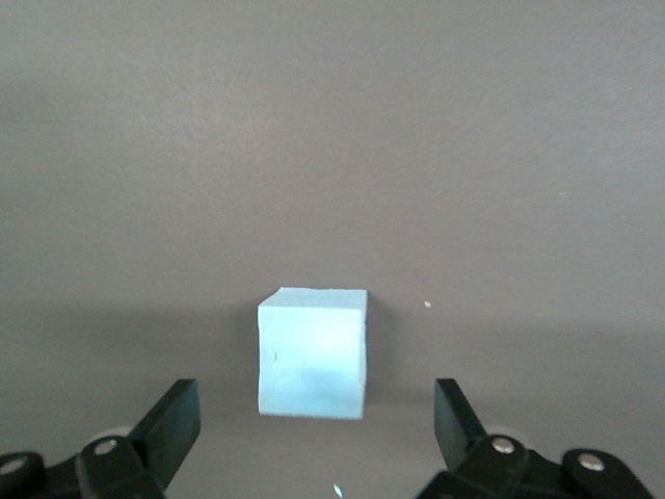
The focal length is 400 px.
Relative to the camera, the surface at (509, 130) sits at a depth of 261 mm.
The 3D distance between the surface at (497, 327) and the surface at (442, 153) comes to 124 mm.
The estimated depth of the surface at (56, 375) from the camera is 302 mm.
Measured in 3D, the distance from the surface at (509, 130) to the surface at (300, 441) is 259 mm.
